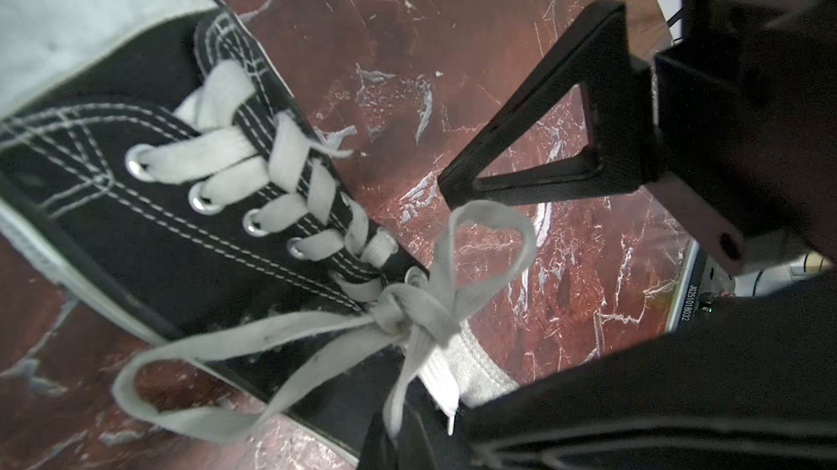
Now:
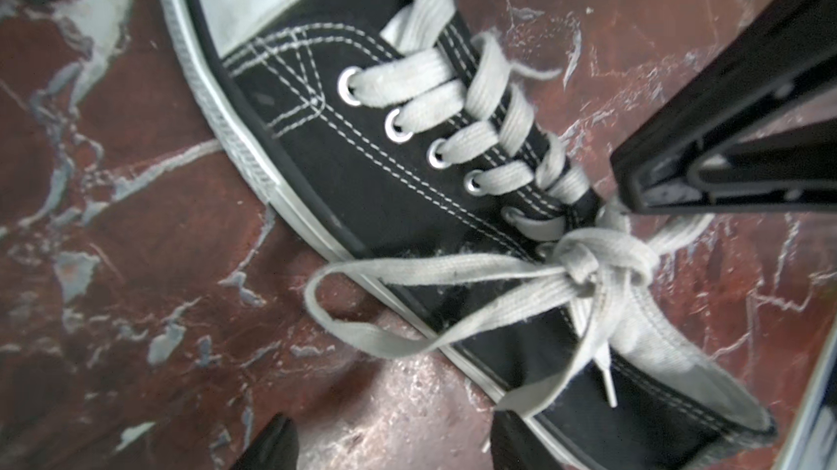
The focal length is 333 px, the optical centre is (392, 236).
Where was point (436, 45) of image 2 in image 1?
[234, 124]
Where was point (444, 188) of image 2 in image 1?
[267, 254]
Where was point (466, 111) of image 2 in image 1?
[273, 184]
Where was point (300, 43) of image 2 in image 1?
[72, 122]
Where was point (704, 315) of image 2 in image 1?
[557, 338]
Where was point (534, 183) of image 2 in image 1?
[345, 250]
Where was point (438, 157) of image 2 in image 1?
[255, 225]
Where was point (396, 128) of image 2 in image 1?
[204, 201]
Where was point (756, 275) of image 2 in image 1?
[599, 296]
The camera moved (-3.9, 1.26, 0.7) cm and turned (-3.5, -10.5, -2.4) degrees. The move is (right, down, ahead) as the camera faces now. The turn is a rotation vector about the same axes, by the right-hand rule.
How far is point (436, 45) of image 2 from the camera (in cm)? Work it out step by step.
Match in image 1: (234, 124)
Lens distortion: small, but non-square pixels can throw off triangulation
Depth by eye ~ 9.4 cm
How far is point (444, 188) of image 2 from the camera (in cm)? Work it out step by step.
Match in image 1: (267, 254)
Lens distortion: small
Corrected for the turn = (267, 254) rotated by (3.5, 10.5, 2.4) degrees = (333, 229)
Parallax in x = 333 - 444 = -111 px
Pixels from centre = 333 - 392 = -59 px
Depth = (focal length * move right - pixels from centre * move ahead) / parallax = (333 * (-3.9) - (-59) * 0.7) / (-111) = (-1298.7 - (-41.3)) / (-111) = -1257.4 / (-111) = 11.3 cm
